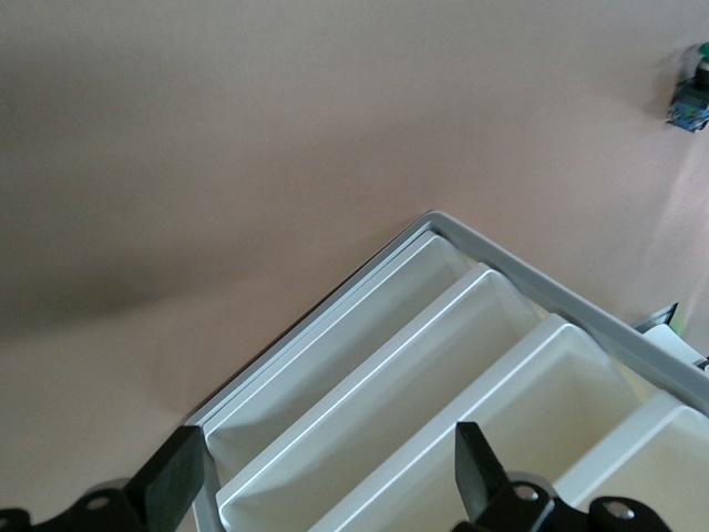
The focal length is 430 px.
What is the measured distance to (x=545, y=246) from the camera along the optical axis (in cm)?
48.0

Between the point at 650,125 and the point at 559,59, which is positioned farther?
the point at 650,125

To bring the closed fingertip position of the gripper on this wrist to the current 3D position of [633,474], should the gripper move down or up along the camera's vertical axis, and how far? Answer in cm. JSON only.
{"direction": "down", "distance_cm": 3.9}

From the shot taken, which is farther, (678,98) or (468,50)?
(678,98)

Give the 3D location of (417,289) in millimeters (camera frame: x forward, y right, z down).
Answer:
(371, 51, 16)

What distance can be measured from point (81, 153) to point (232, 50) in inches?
3.97

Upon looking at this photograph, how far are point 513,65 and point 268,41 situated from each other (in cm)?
19.7

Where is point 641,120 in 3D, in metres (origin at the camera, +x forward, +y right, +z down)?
(0.444, 0.296, -0.157)

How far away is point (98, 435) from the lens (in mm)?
329

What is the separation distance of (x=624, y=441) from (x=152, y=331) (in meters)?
0.30

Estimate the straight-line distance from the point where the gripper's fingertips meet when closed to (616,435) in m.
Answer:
0.15

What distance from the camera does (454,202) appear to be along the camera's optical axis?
38.0cm

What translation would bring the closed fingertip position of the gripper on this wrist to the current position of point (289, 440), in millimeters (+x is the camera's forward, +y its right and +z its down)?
(128, -36, 53)

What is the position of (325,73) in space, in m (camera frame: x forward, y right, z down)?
(0.272, -0.021, -0.126)

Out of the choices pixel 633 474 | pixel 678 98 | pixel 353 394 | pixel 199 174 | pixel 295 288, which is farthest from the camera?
pixel 678 98

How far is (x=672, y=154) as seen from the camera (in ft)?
1.65

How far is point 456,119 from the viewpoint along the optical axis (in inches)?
13.26

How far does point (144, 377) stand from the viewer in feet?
1.06

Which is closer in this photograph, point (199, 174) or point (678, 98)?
point (199, 174)

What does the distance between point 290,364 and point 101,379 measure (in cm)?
13.7

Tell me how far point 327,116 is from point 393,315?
0.17m

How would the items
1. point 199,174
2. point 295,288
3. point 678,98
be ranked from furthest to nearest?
point 678,98
point 295,288
point 199,174

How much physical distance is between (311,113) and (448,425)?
212 mm

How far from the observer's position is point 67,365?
0.947 ft

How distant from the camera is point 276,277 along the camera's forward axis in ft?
1.09

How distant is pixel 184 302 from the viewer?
0.31 metres

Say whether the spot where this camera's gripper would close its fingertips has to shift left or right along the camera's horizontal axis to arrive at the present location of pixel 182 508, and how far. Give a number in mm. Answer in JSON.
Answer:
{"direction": "left", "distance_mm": 45}
